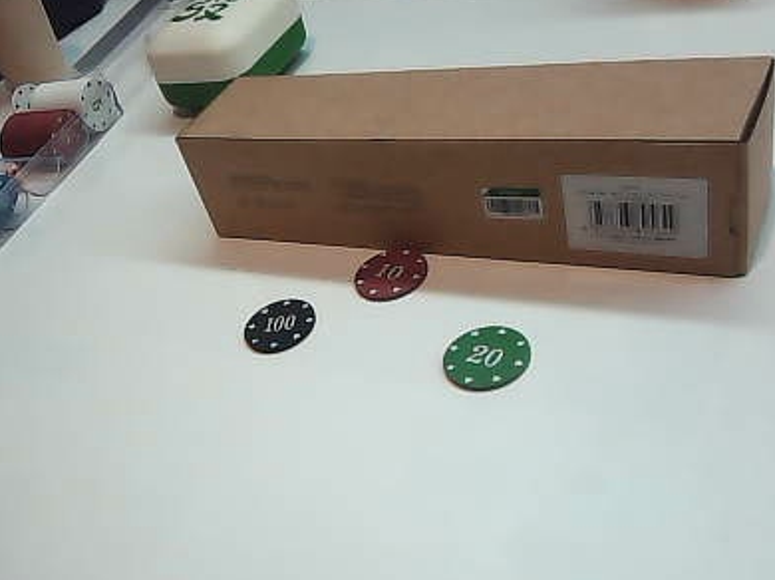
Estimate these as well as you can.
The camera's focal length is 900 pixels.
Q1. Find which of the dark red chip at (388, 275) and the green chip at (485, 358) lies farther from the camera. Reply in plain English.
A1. Of the dark red chip at (388, 275) and the green chip at (485, 358), the one with the larger depth is the dark red chip.

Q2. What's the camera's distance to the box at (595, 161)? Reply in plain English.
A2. The estimated depth of the box at (595, 161) from the camera is 38.1 cm.

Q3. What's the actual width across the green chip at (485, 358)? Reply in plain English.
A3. The physical width of the green chip at (485, 358) comes out to 3.7 cm.

